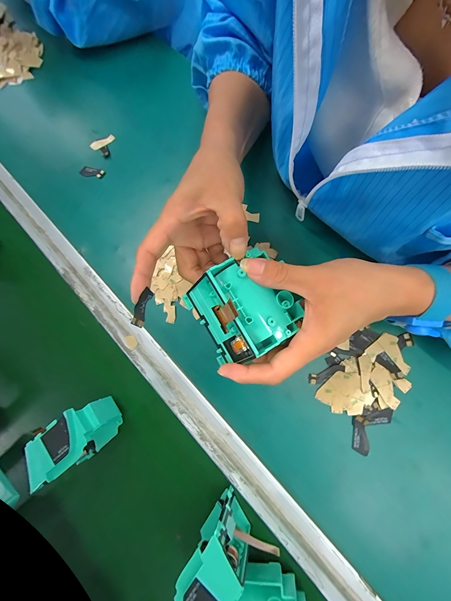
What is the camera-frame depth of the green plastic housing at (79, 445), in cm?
27.5
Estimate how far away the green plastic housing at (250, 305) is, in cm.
20.2
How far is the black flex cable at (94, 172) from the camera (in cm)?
36.6
